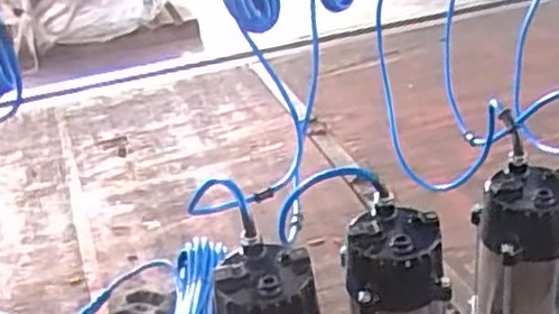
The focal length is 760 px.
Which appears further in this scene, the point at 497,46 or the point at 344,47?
the point at 344,47

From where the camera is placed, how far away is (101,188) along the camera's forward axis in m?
1.259

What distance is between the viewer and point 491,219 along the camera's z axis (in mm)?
729

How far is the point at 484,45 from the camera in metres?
1.438

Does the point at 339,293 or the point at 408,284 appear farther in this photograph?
the point at 339,293

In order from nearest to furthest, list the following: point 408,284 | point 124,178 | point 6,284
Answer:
point 408,284, point 6,284, point 124,178

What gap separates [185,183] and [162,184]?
38mm

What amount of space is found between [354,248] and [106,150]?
79.9 cm

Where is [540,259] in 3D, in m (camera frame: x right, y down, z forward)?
(0.253, 0.099, 0.721)

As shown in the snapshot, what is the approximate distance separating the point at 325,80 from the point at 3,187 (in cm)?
59.5

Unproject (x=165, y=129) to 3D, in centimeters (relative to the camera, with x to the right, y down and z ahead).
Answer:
(-20.5, -4.9, 138.3)

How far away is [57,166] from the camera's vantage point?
132.6 centimetres

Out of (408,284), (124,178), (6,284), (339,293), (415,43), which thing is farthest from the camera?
(415,43)

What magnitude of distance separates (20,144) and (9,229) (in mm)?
268

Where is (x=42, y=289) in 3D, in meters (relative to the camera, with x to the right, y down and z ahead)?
(-0.322, 0.181, 1.042)

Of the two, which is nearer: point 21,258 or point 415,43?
point 21,258

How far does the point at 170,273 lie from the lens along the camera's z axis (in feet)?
3.322

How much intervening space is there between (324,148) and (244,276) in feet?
2.305

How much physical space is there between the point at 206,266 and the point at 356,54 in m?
0.726

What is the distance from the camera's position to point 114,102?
1524 millimetres

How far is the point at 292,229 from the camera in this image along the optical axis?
0.882 m

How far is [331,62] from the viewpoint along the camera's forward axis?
1.536 metres

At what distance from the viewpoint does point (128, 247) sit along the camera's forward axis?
1105mm
